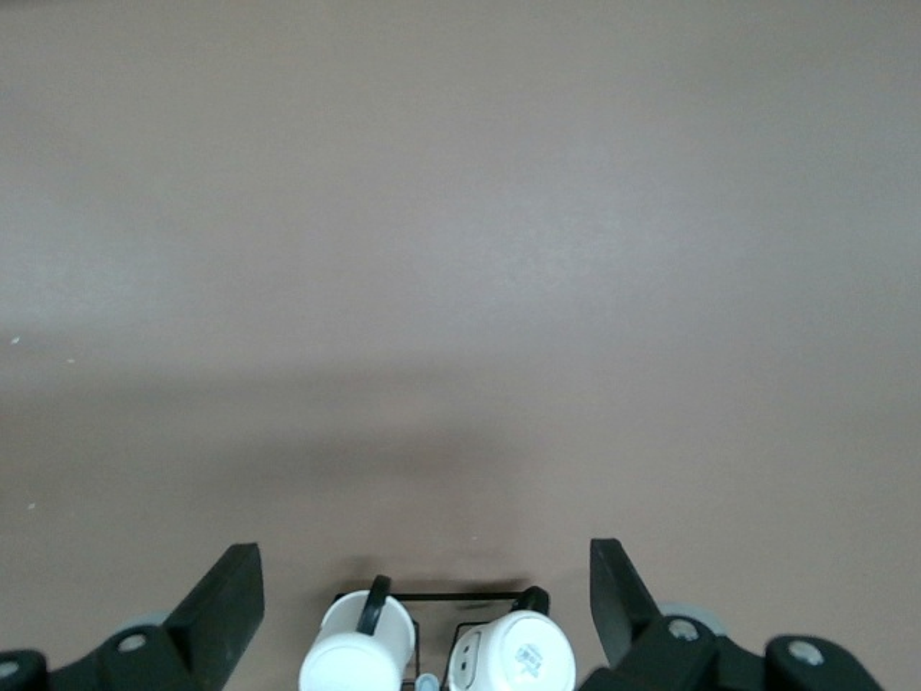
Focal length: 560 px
Are my fingertips within 61cm of the cup at (363, 647)?
Yes.
